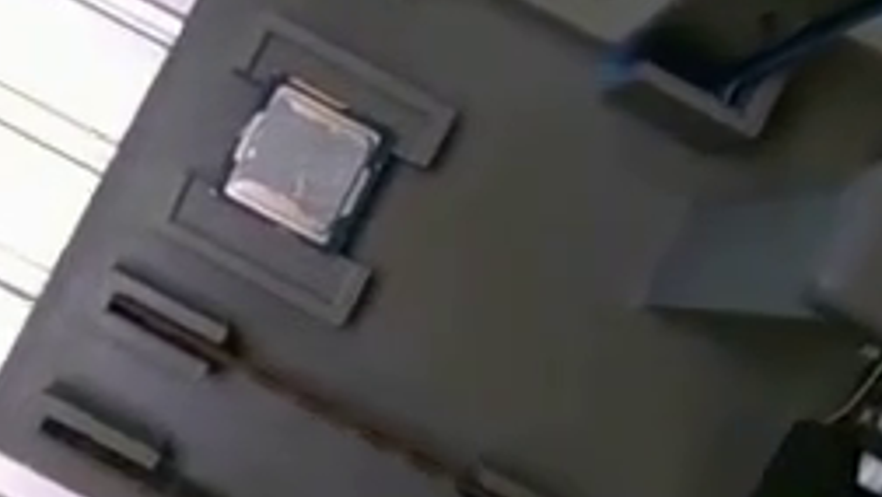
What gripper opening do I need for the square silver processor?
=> 3.5 cm.
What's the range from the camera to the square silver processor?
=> 35.7 cm.
